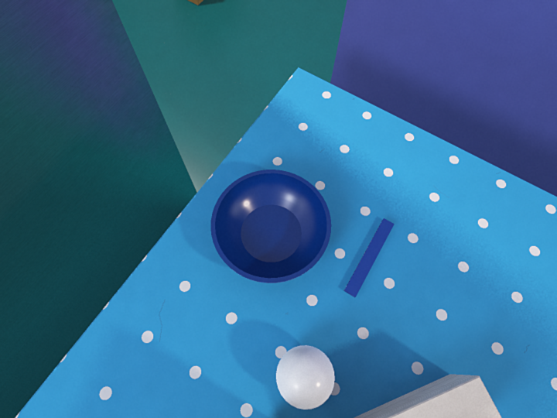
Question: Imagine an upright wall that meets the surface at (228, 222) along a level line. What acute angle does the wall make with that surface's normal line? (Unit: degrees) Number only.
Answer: 44

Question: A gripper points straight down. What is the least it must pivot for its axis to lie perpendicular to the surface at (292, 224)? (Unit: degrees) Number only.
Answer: 0

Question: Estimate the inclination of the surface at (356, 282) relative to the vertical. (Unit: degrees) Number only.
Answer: 90

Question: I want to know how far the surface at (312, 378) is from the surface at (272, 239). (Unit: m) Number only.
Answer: 0.12

